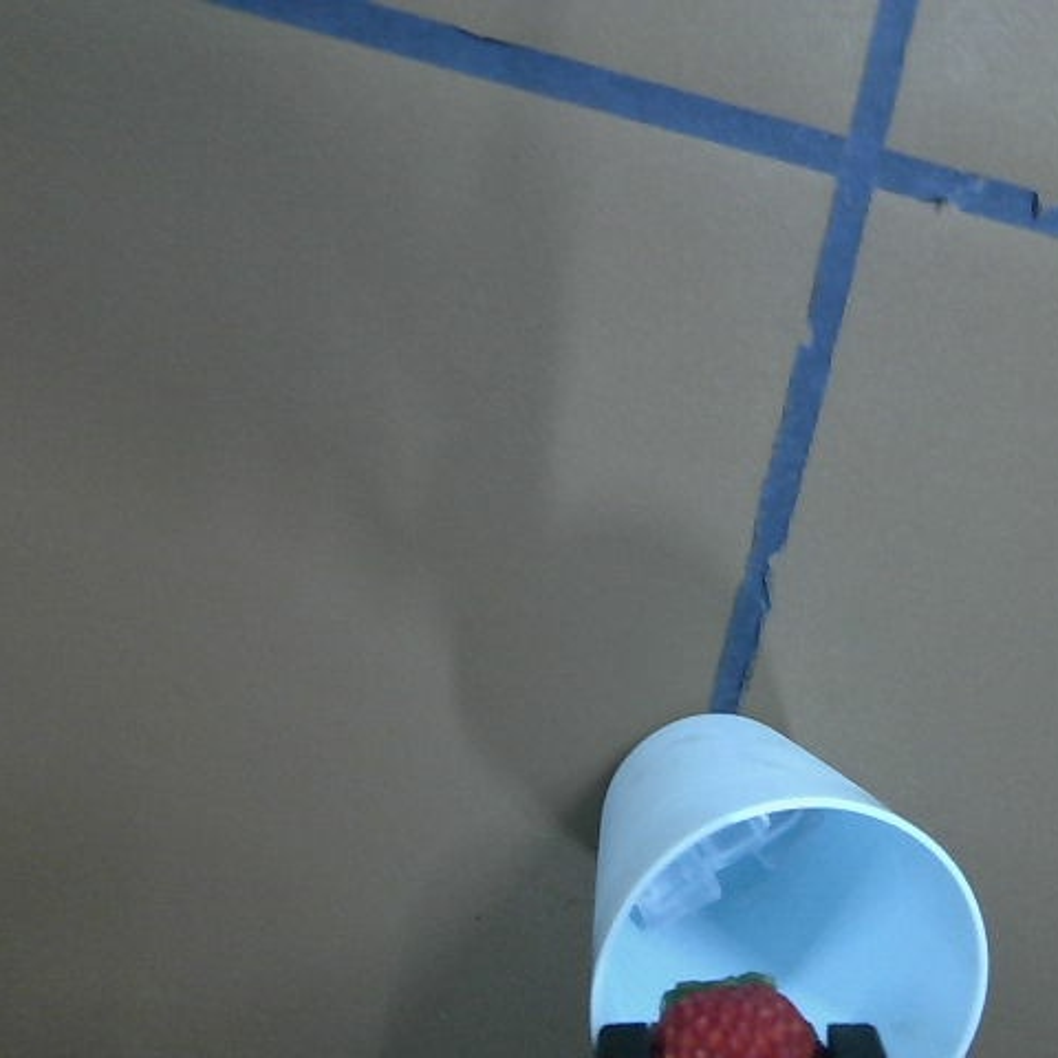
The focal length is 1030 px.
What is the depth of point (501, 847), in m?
0.266
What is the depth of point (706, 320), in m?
0.255
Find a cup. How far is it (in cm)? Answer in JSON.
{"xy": [746, 858], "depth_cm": 26.9}
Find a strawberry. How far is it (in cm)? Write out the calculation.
Position in the image: (741, 1015)
Edges: (662, 1016), (801, 1016)
Apparent size = 801 - 662 = 139 px
True size ~ 2.1 cm
Distance = focal length * true size / apparent size = 1030 * 2.1 / 139 = 15.6 cm
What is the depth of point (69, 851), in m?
0.250
